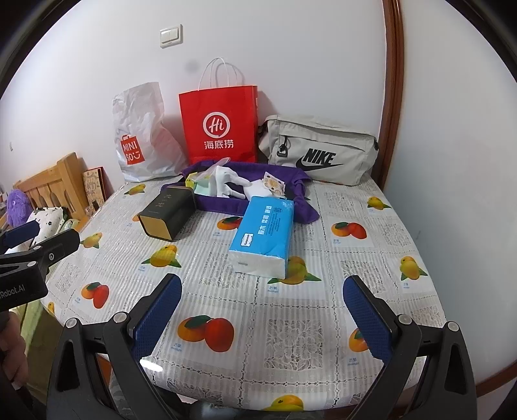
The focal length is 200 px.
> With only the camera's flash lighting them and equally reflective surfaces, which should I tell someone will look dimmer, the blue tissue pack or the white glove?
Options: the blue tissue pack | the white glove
the white glove
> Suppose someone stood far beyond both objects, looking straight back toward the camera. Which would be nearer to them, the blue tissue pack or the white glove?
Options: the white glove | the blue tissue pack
the white glove
